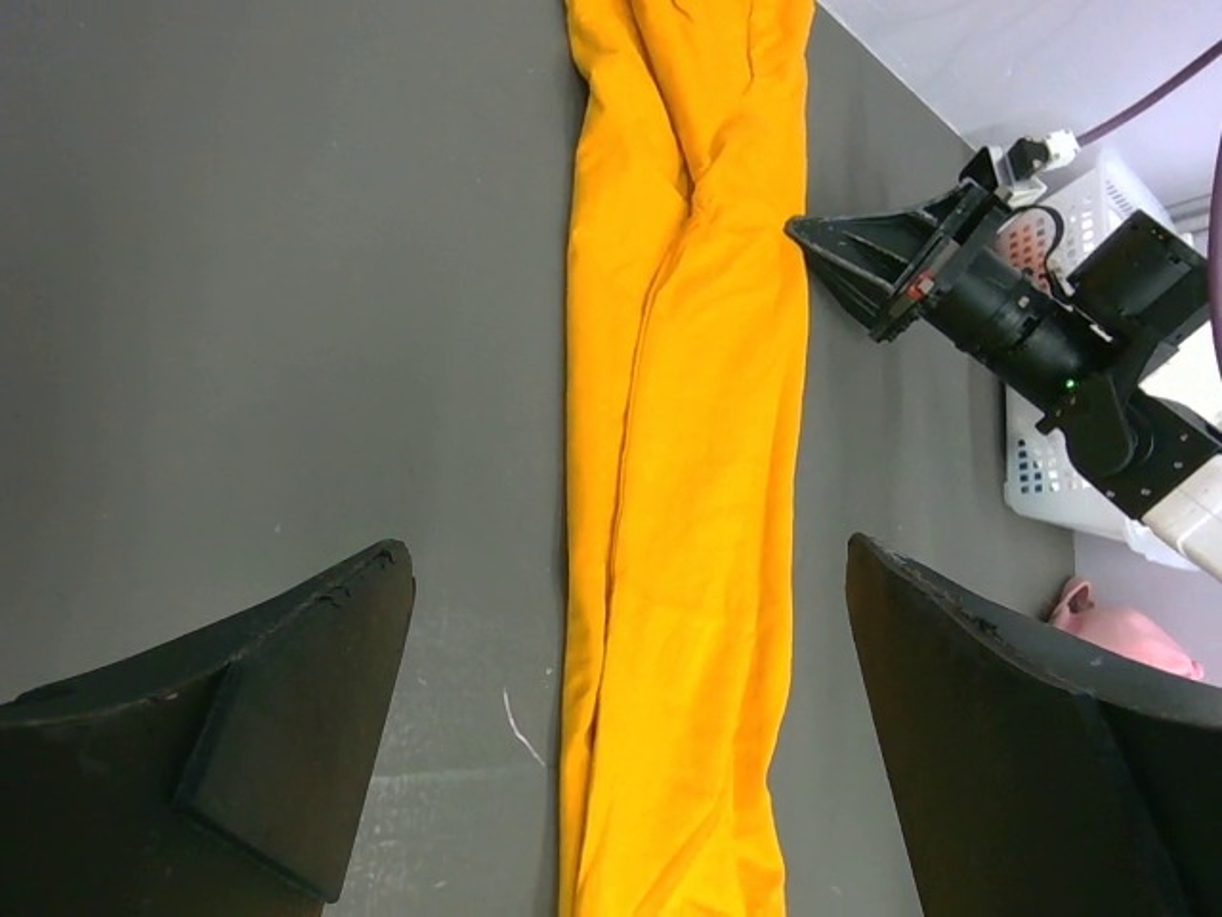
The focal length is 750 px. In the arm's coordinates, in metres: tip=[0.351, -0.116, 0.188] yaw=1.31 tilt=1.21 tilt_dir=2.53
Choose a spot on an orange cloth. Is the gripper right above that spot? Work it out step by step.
Orange cloth: at (684, 272)
Where the gripper would land: (325, 582)
Gap right in the picture ≈ 0.171 m
Gap up in the picture ≈ 0.169 m
Picture right, in the arm's axes = (cos(yaw), sin(yaw)) = (cos(1.31), sin(1.31)) = (0.258, 0.966)
Picture up, in the arm's axes = (-sin(yaw), cos(yaw)) = (-0.966, 0.258)
Move = gap right · picture right + gap up · picture up = 0.171 · (0.258, 0.966) + 0.169 · (-0.966, 0.258) = (-0.119, 0.209) m
New position = tip + move = (0.351, -0.116) + (-0.119, 0.209) = (0.232, 0.093) m
Distance to move = √((-0.119)² + 0.209²) = 0.241 m
Lined up (within 0.02 m)? 0.241 ≥ 0.02, so no
